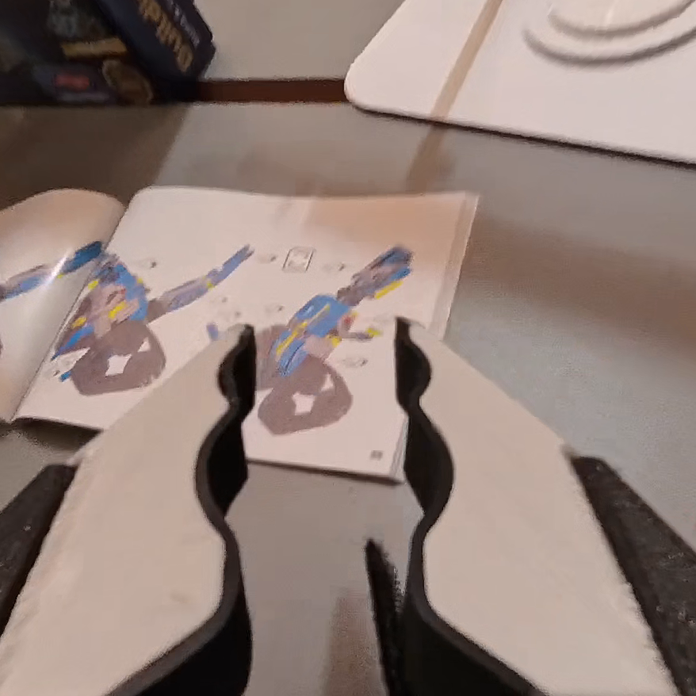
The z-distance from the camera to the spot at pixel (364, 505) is 20.5cm.
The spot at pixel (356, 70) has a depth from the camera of 33.6cm.
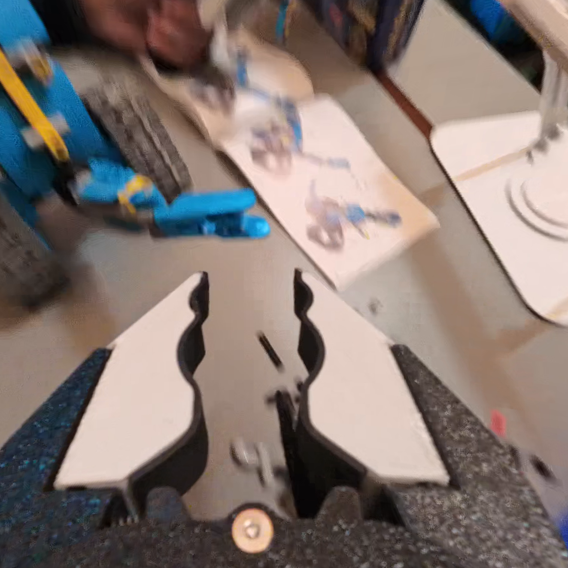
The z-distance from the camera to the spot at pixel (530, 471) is 24.7cm.
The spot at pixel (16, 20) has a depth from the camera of 16.8cm.
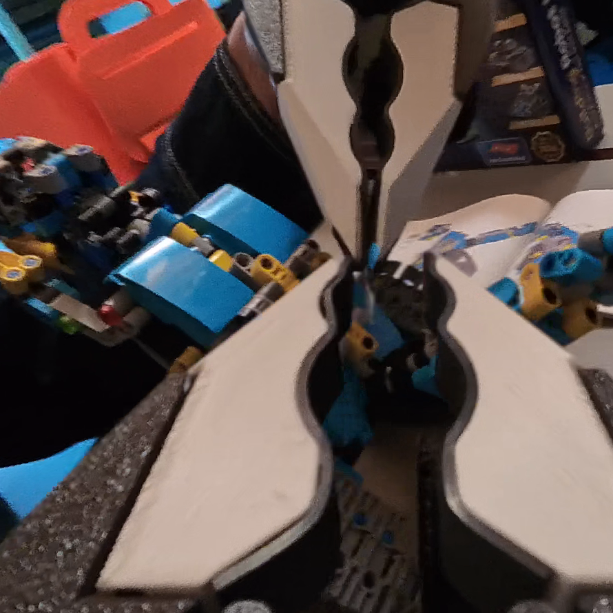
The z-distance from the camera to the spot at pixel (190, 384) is 9.6cm.
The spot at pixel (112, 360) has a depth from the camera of 40.6cm.
